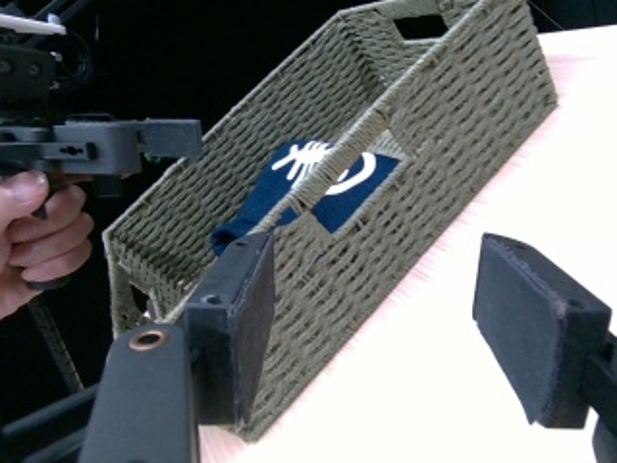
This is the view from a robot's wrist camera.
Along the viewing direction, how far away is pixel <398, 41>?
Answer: 46.4 centimeters
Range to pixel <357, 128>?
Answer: 27.3 centimeters
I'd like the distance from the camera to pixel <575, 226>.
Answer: 26.7 centimeters
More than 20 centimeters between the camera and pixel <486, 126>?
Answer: yes
